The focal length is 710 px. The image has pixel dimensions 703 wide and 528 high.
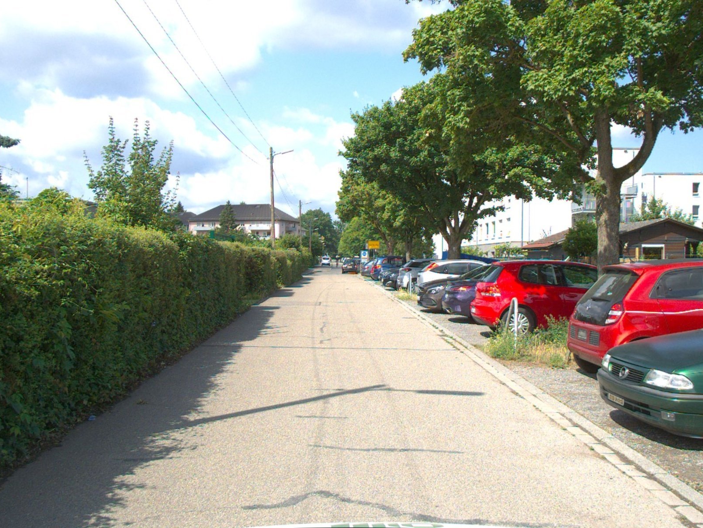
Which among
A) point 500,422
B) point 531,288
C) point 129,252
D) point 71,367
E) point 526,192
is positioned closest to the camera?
point 71,367

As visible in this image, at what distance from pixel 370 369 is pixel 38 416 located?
5.09 meters

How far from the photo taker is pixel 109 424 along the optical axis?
21.2 feet

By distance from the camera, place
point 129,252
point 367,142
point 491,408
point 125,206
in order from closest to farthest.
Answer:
point 491,408, point 129,252, point 125,206, point 367,142

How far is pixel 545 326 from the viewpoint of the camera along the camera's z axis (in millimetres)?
13387

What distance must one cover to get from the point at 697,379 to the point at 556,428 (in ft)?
4.45

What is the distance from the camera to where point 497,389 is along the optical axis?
8.44 metres

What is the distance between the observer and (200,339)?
12606mm

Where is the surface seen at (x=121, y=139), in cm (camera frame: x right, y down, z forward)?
(-410, -212, 1262)

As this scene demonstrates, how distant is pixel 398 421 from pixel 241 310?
12094mm

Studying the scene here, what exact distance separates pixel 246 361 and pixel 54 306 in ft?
15.0

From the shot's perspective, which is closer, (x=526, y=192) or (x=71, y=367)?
(x=71, y=367)

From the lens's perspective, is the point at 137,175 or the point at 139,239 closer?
the point at 139,239

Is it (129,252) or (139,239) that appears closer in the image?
(129,252)

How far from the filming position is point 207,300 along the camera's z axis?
13.7 m

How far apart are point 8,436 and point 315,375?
4514 mm

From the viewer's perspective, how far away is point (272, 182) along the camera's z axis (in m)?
41.3

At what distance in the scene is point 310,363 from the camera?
10.4m

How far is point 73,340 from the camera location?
6635 mm

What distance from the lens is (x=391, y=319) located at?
17.6 meters

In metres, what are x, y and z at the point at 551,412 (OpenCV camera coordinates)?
(2.04, 1.44, 7.22)

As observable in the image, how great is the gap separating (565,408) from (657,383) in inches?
54.5

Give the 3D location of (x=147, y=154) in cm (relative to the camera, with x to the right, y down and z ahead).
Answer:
(-373, -190, 1297)
